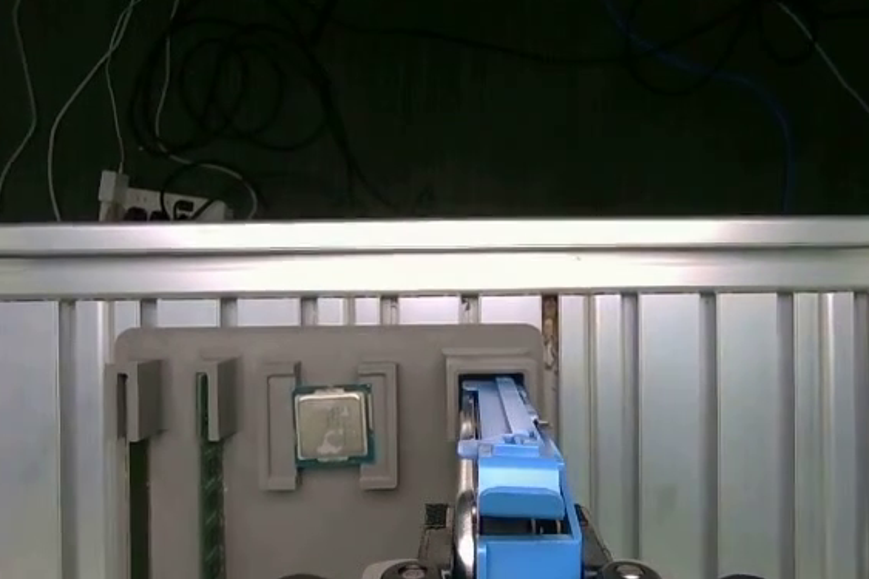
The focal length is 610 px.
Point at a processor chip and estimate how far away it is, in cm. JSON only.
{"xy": [331, 425], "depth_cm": 28.3}
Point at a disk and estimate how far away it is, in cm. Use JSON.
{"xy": [517, 524], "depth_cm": 12.7}
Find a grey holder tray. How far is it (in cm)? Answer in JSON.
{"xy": [414, 355], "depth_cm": 29.7}
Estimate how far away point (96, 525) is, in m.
0.300
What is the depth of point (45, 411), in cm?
29.9
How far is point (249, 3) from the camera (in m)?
1.130
